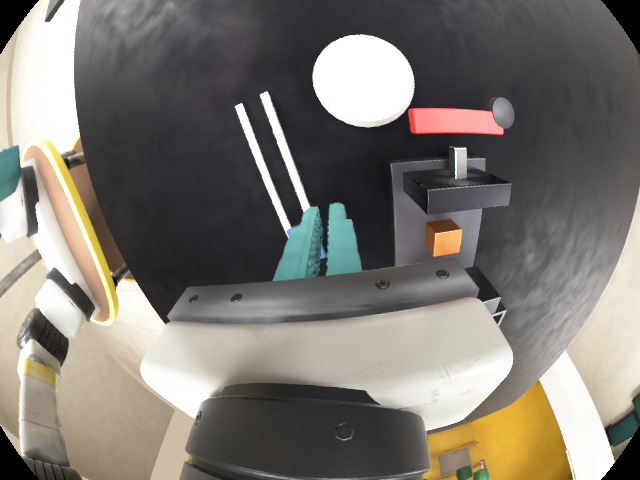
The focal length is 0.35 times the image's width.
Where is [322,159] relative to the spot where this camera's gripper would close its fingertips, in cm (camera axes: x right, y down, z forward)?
(-0.2, -6.8, 4.2)

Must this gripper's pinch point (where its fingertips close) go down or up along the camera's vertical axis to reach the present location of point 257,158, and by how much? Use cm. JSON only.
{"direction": "up", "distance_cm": 7.0}

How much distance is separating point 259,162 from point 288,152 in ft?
0.111

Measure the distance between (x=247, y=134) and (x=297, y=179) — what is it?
74mm

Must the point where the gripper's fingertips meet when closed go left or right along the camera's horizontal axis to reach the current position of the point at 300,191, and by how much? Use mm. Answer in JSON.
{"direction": "left", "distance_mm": 26}

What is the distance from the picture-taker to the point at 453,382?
0.035 meters

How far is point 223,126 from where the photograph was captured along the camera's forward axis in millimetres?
211

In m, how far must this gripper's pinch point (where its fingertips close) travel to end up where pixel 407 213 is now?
0.103

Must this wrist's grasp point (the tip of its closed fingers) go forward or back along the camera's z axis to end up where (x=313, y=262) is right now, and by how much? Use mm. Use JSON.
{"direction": "back", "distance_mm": 64}

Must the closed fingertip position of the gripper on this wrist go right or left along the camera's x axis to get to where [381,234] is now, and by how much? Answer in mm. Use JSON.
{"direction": "right", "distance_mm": 70}

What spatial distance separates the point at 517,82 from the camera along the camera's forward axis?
0.491 ft

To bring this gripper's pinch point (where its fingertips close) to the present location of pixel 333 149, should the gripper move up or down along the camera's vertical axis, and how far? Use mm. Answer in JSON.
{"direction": "up", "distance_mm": 77}

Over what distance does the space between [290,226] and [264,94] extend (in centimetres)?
15.2

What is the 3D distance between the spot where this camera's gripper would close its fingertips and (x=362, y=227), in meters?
0.090

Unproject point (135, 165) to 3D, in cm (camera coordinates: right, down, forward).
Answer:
(-26.6, -10.7, 23.1)

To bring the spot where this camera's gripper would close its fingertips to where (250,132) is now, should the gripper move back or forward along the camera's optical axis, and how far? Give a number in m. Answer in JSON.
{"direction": "forward", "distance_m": 0.024}

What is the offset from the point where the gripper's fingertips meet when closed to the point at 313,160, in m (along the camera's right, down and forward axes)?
(-0.012, -0.067, 0.043)

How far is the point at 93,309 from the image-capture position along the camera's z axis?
32.6cm

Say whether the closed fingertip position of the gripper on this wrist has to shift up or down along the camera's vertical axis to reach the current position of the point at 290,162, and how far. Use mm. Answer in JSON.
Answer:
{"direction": "up", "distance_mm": 64}

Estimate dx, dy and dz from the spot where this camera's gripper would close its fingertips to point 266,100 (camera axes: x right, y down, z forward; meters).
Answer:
(-0.060, -0.125, 0.008)
